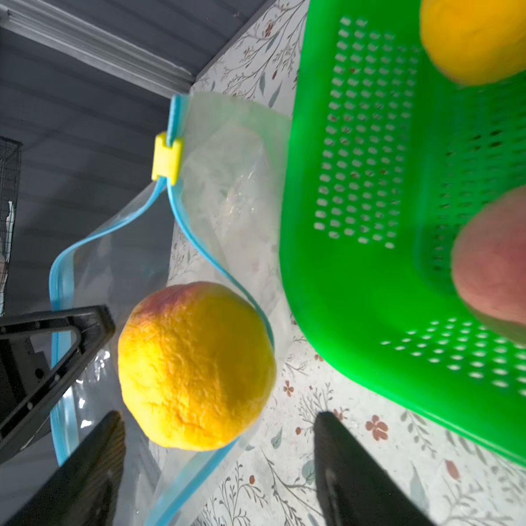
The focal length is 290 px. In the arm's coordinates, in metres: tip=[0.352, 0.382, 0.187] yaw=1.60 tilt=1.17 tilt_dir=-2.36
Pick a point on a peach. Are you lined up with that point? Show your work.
Peach: pixel (197, 364)
Where the gripper would land if it went straight down: (461, 391)
Offset right in the picture ~ -0.023 m
Offset up in the picture ~ 0.017 m
Picture right, in the arm's axes = (cos(yaw), sin(yaw)) = (cos(1.60), sin(1.60)) = (-0.029, 1.000)
Picture up, in the arm's axes = (-sin(yaw), cos(yaw)) = (-1.000, -0.029)
Move = offset right * picture right + offset up * picture up = -0.023 * (-0.029, 1.000) + 0.017 * (-1.000, -0.029) = (-0.016, -0.023) m
Target = tip + move = (0.352, 0.382) + (-0.016, -0.023) = (0.336, 0.359) m
Length of the move = sqrt((-0.016)**2 + (-0.023)**2) = 0.028 m
Lined up (within 0.02 m)? 0.028 >= 0.02, so no
